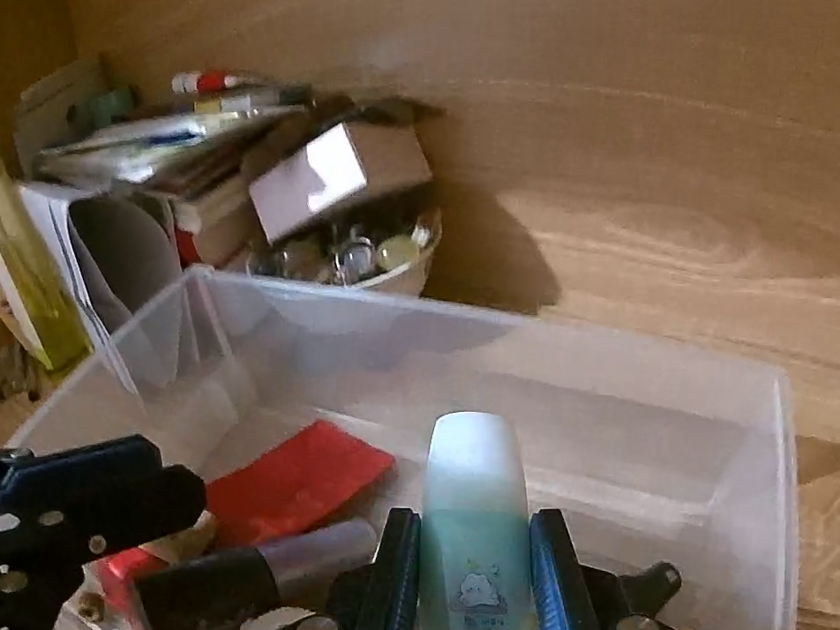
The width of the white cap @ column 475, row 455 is 2.2 cm.
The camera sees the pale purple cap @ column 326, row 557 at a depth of 17.5 cm.
